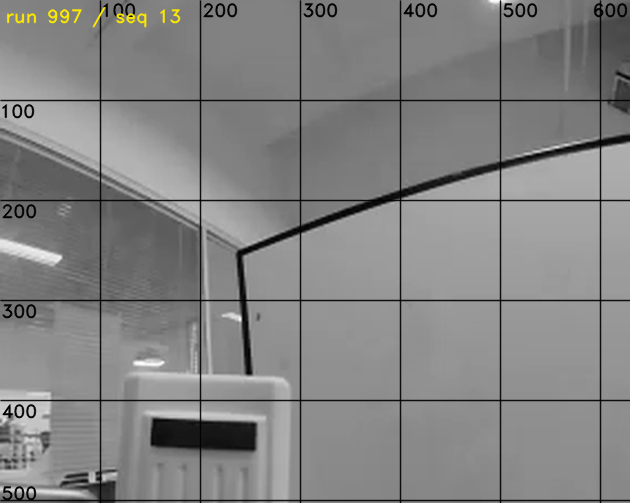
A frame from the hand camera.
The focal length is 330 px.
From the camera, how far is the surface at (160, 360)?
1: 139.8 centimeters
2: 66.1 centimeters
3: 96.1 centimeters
1
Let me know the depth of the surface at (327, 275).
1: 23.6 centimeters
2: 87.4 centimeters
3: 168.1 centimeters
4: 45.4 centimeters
2
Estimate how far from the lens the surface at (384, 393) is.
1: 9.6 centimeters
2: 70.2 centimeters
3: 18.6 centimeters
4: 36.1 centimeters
2
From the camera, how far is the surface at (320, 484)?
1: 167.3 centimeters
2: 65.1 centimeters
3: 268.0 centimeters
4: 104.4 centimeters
2
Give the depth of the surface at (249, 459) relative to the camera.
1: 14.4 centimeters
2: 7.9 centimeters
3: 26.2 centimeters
2
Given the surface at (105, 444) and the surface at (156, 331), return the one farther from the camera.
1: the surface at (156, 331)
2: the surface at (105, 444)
1
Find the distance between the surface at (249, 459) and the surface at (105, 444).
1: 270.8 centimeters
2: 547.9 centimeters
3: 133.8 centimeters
3
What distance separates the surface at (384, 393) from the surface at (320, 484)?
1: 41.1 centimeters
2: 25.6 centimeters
2
